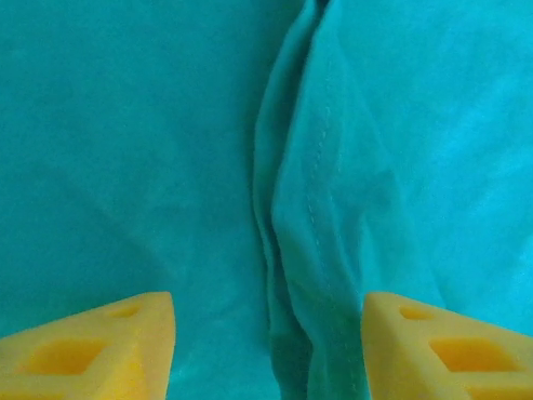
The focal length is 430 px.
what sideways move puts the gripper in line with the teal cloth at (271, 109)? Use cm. Should be 0.1 centimeters to the right.
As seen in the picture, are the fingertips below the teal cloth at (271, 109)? Yes.
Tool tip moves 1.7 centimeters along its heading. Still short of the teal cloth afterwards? Yes.
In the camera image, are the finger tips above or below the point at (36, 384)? The finger tips appear above the point at (36, 384) in the camera image.
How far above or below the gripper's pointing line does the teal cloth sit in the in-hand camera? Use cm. Go 3.6 centimeters up.
